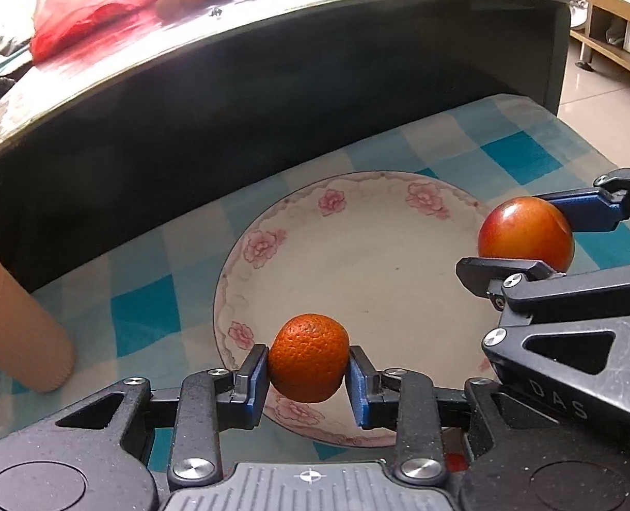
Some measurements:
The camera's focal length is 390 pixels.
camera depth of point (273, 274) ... 25.3 centimetres
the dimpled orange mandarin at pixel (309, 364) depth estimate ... 13.5 centimetres
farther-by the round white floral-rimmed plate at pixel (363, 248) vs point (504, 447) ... 19.9 centimetres
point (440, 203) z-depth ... 25.3 centimetres
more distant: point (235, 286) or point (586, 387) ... point (235, 286)
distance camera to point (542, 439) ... 6.1 centimetres
